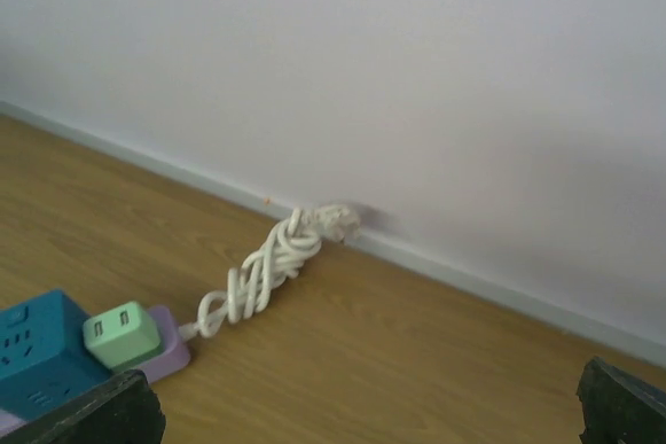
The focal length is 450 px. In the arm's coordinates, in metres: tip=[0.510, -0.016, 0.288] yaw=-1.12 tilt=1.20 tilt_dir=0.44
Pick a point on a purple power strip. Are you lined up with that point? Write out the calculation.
Purple power strip: pixel (174, 358)
Where the gripper would land if lowered vertically: below the image
Gap right in the image: about -0.151 m
Gap up in the image: about 0.134 m
Image right, in the arm's axes = (cos(yaw), sin(yaw)) = (cos(-1.12), sin(-1.12)) = (0.436, -0.900)
Image up, in the arm's axes = (-sin(yaw), cos(yaw)) = (0.900, 0.436)
Move = gap right * image right + gap up * image up = -0.151 * (0.436, -0.900) + 0.134 * (0.900, 0.436) = (0.055, 0.194) m
New position = tip + move = (0.510, -0.016) + (0.055, 0.194) = (0.565, 0.178) m
Length of the move = sqrt(0.055^2 + 0.194^2) = 0.202 m
Lined up (within 0.02 m)? 0.202 >= 0.02, so no
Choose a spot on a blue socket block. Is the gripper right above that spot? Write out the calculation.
Blue socket block: pixel (47, 366)
Where the gripper would land if lowered vertically: below the image
Gap right in the image: about -0.202 m
Gap up in the image: about 0.094 m
Image right, in the arm's axes = (cos(yaw), sin(yaw)) = (cos(-1.12), sin(-1.12)) = (0.436, -0.900)
Image up, in the arm's axes = (-sin(yaw), cos(yaw)) = (0.900, 0.436)
Move = gap right * image right + gap up * image up = -0.202 * (0.436, -0.900) + 0.094 * (0.900, 0.436) = (-0.003, 0.223) m
New position = tip + move = (0.510, -0.016) + (-0.003, 0.223) = (0.507, 0.207) m
Length of the move = sqrt((-0.003)^2 + 0.223^2) = 0.223 m
Lined up (within 0.02 m)? 0.223 >= 0.02, so no
